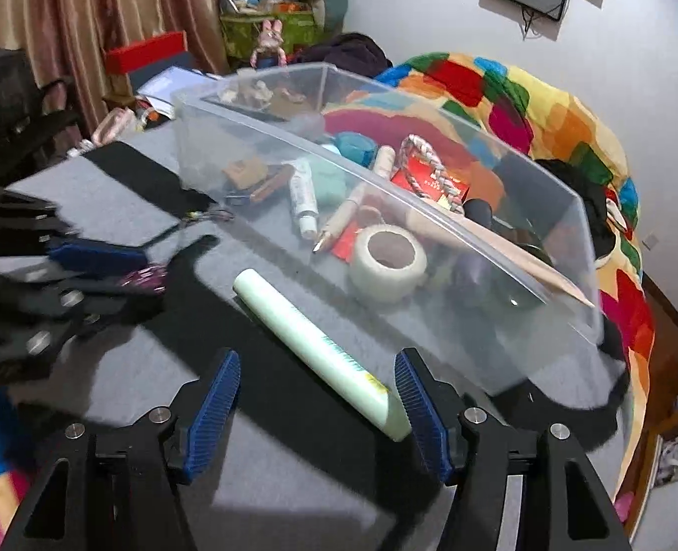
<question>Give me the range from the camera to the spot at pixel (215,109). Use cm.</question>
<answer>It's 13.8 centimetres away.</answer>
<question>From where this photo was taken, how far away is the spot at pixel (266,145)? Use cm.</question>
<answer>Close to 13.3 centimetres.</answer>
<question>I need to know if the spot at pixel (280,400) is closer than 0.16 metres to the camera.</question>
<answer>Yes.</answer>
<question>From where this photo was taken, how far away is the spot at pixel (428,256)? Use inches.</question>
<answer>Maybe 4.7 inches.</answer>
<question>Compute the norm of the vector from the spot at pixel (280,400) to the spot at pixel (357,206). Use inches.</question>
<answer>It comes to 3.5 inches.</answer>
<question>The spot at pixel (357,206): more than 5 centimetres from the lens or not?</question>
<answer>Yes.</answer>
